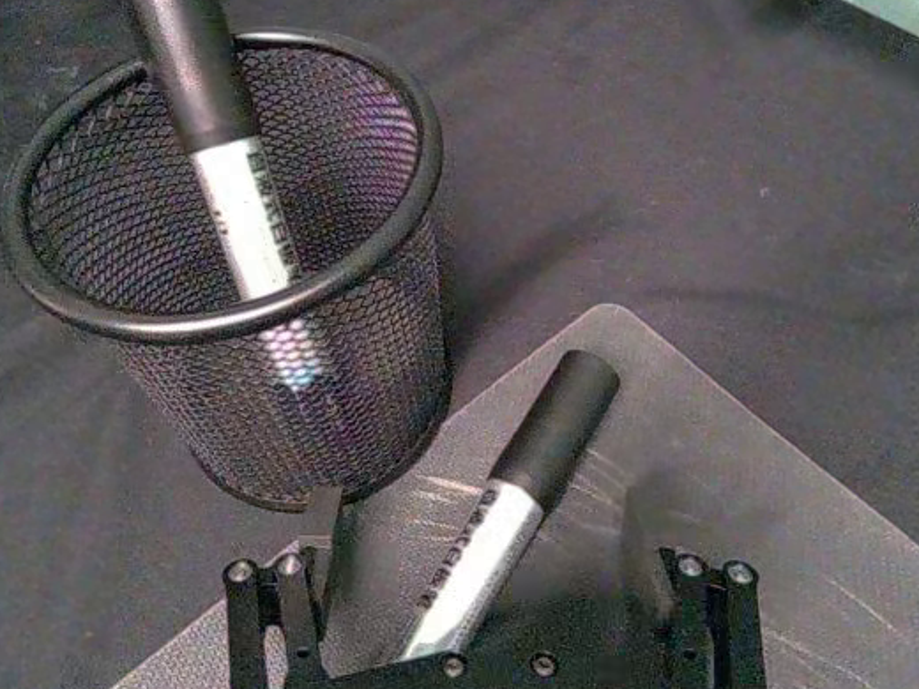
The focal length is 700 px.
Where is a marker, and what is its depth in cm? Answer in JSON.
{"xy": [515, 492], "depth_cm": 17.8}
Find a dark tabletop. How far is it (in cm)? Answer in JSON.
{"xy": [686, 131], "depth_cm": 27.9}
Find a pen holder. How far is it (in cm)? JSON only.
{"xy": [333, 393], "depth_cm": 14.9}
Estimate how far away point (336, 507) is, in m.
0.166
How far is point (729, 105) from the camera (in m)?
0.288
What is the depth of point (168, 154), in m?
0.174
